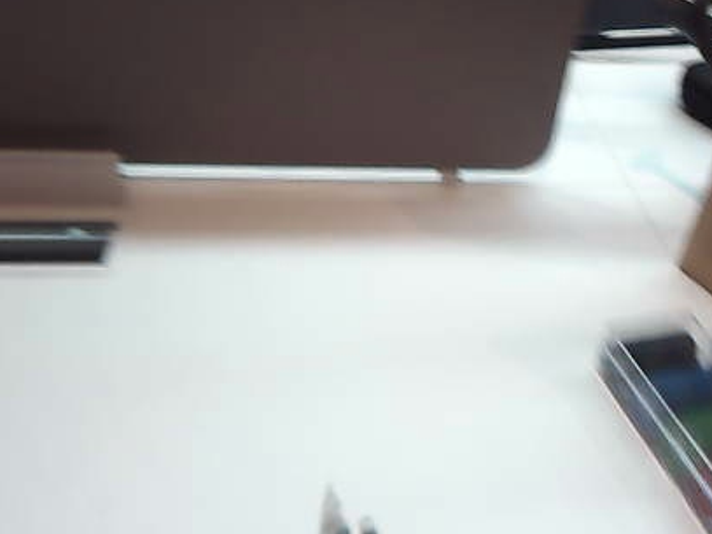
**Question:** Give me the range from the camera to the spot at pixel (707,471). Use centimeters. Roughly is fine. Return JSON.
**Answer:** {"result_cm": 51}

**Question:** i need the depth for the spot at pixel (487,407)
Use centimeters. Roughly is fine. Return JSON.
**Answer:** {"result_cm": 59}

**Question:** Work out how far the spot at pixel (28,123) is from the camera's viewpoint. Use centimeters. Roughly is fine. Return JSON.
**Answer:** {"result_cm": 76}

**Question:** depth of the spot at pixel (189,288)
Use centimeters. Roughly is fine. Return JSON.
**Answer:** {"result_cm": 69}

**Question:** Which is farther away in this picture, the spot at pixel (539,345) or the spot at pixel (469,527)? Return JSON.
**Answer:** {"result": "spot at pixel (539,345)"}

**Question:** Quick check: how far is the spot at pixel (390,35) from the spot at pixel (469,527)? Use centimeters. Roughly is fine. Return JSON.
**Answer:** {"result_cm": 43}

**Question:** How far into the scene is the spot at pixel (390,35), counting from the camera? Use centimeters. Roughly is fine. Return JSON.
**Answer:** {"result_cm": 72}

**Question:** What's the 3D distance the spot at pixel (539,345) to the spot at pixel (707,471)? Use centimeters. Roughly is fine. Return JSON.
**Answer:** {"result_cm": 17}

